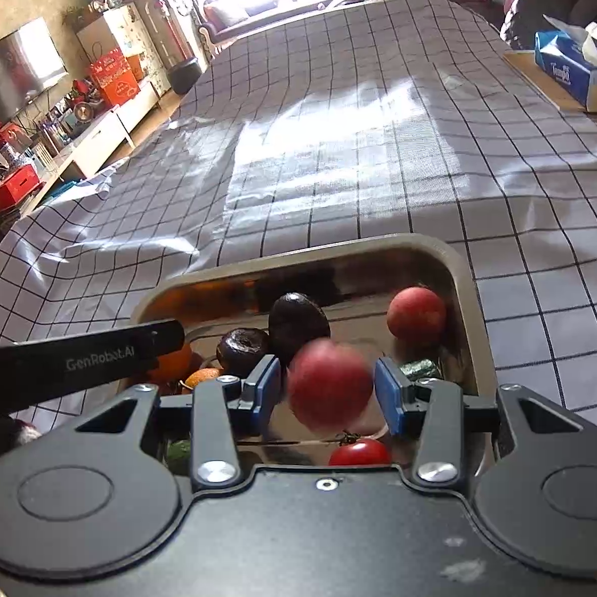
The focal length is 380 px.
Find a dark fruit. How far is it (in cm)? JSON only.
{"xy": [244, 347], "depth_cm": 22.8}
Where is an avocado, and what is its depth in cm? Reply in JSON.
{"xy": [297, 322], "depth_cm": 23.2}
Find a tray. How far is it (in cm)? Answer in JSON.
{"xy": [466, 294], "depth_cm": 20.9}
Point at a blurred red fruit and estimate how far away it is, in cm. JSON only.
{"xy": [330, 385], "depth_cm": 11.9}
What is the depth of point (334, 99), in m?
0.494
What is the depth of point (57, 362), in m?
0.091
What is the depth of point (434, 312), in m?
0.210
